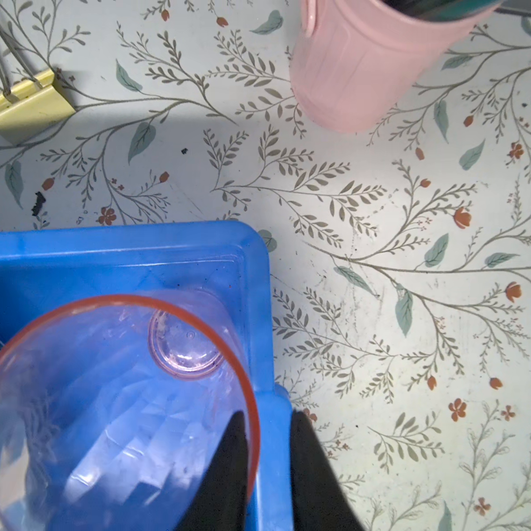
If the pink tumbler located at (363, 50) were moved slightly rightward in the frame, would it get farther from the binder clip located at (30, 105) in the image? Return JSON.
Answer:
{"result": "yes"}
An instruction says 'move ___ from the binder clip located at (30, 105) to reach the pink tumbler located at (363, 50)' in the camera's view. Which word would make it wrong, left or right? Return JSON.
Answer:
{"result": "left"}
